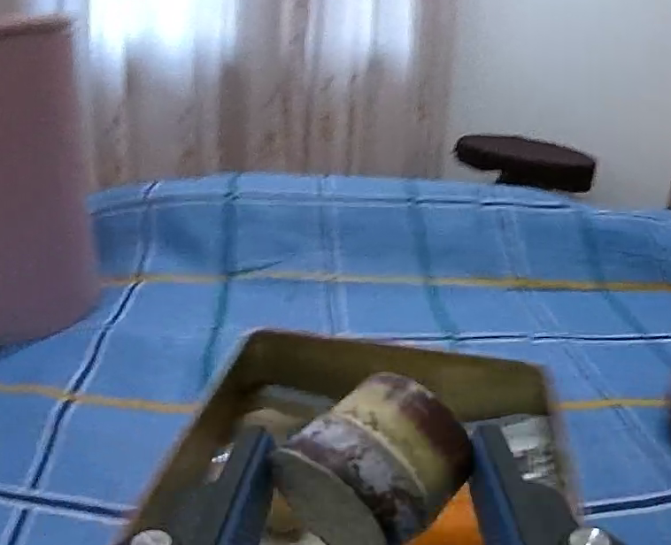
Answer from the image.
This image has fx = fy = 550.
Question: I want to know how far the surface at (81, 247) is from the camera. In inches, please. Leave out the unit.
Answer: 14.3

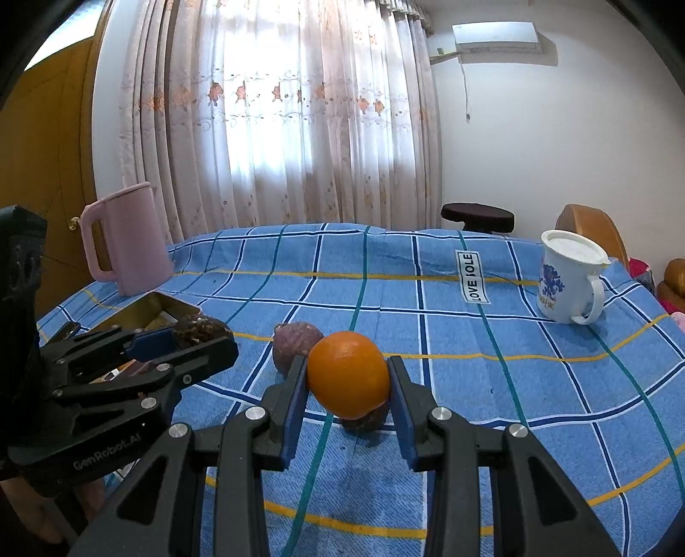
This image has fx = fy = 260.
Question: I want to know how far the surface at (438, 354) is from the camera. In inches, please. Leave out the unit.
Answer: 9.1

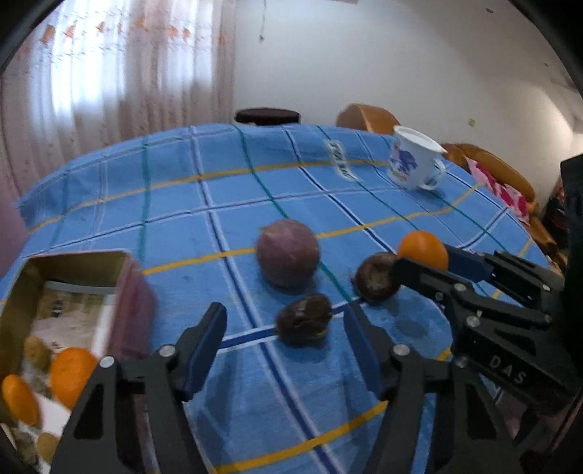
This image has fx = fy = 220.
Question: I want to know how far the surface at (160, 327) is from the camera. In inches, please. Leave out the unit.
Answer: 5.3

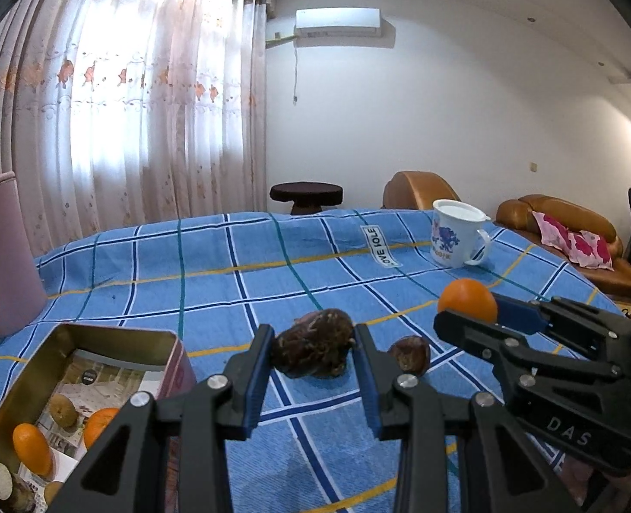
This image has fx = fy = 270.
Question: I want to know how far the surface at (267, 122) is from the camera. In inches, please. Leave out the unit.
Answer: 92.4

